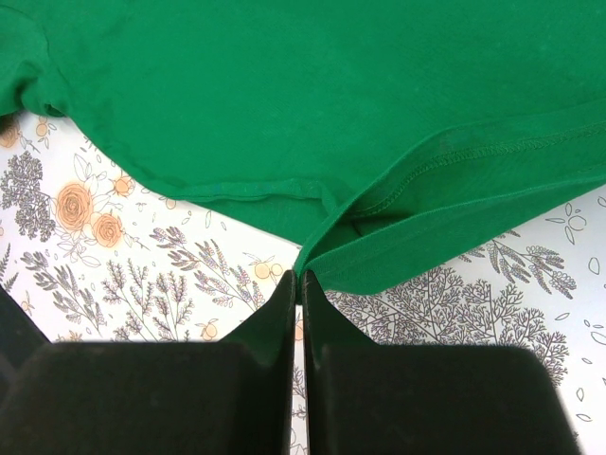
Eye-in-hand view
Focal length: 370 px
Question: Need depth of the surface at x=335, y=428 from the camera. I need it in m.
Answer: Roughly 0.030 metres.

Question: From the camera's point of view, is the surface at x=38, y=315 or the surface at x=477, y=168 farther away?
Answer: The surface at x=38, y=315.

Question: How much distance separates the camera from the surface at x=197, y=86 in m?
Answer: Roughly 0.269 metres.

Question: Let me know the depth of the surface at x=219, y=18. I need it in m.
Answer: Roughly 0.264 metres.

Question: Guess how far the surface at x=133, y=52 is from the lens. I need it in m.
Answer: Roughly 0.287 metres.

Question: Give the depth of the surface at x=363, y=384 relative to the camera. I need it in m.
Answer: Roughly 0.032 metres.

